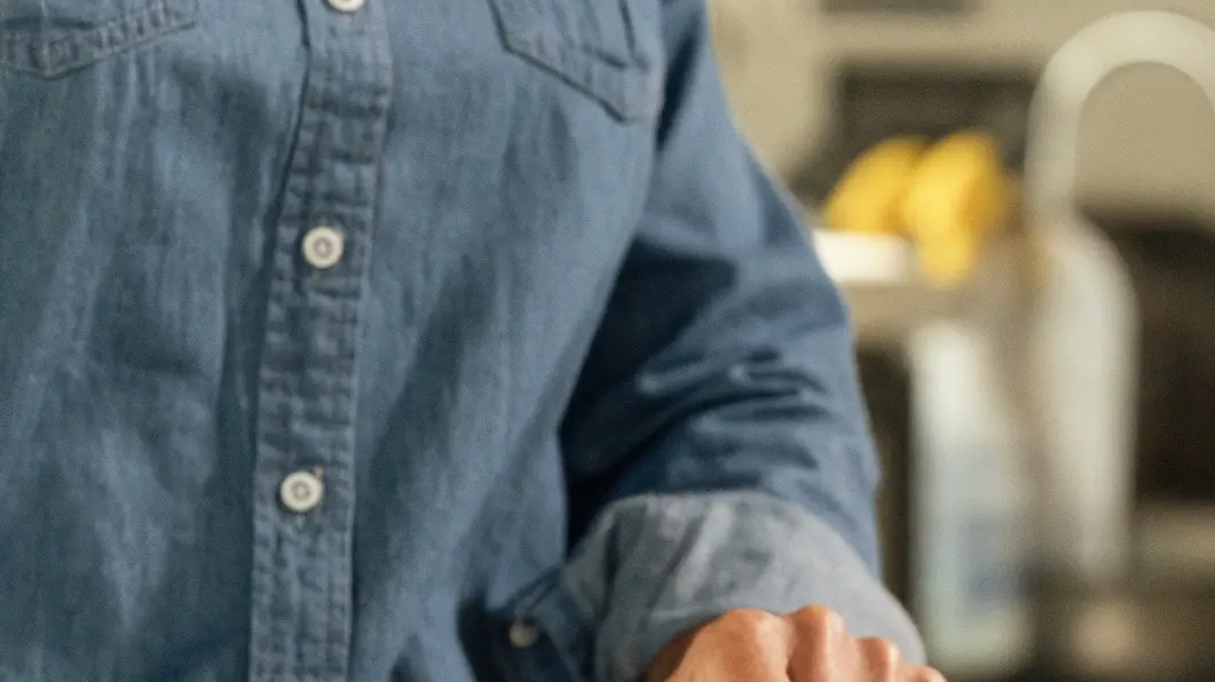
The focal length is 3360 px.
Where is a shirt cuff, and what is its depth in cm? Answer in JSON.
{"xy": [697, 585], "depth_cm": 91.3}
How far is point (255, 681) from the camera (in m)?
0.888
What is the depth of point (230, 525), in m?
0.887
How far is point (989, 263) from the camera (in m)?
2.408
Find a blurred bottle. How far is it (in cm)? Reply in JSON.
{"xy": [965, 504], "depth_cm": 242.3}
